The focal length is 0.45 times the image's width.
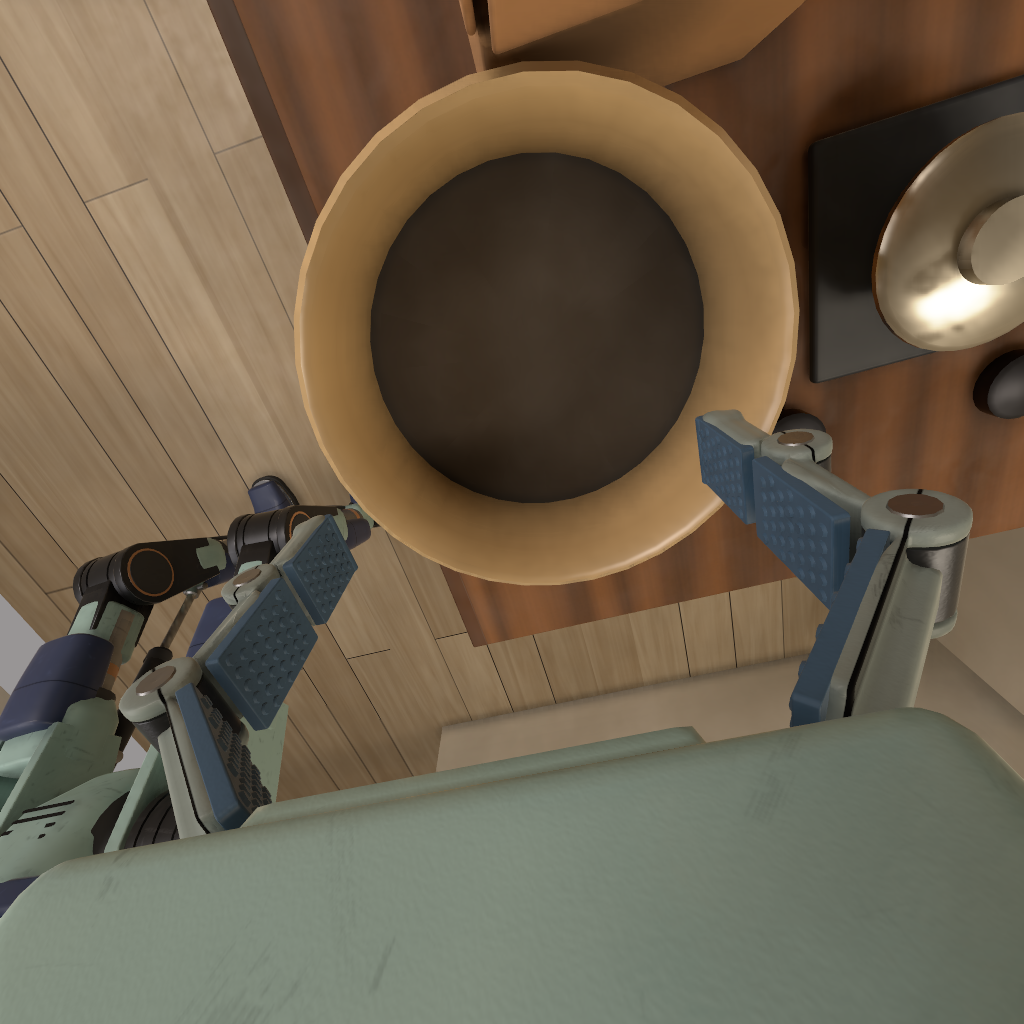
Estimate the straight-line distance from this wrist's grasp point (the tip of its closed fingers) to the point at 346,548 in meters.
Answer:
0.07

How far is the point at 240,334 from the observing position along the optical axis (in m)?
1.04

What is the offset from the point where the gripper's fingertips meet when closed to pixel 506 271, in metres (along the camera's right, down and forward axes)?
(-0.003, -0.111, 0.060)

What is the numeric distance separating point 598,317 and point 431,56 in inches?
6.12

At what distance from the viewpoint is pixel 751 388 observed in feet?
0.65

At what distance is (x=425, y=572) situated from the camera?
131.2cm

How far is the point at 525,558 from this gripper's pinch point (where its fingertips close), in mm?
68

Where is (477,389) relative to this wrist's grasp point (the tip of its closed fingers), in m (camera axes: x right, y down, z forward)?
(-0.019, -0.061, 0.085)

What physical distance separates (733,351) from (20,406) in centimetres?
152.2

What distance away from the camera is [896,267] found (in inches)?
9.23

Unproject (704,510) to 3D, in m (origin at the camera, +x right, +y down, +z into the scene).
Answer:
(0.083, -0.001, 0.210)

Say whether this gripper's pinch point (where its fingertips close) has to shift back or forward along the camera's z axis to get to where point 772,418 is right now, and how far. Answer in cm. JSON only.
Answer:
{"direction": "forward", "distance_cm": 2.1}

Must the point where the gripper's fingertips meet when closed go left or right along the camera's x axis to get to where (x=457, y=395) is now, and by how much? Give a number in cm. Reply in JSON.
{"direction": "left", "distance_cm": 3.0}

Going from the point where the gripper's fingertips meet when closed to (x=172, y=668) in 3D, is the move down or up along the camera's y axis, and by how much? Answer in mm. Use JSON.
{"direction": "down", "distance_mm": 39}

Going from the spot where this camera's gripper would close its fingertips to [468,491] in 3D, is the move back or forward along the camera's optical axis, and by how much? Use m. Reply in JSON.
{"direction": "forward", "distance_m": 0.108}

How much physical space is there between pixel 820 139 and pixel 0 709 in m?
2.26

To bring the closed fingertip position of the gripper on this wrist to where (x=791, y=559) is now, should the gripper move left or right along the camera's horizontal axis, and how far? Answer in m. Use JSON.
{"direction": "right", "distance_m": 0.066}

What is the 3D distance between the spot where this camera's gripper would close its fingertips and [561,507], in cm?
10.9

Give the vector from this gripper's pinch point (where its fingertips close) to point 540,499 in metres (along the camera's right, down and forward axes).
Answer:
(0.016, -0.004, 0.113)

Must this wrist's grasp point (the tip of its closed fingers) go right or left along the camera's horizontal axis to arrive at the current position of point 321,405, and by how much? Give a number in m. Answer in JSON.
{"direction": "left", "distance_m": 0.076}
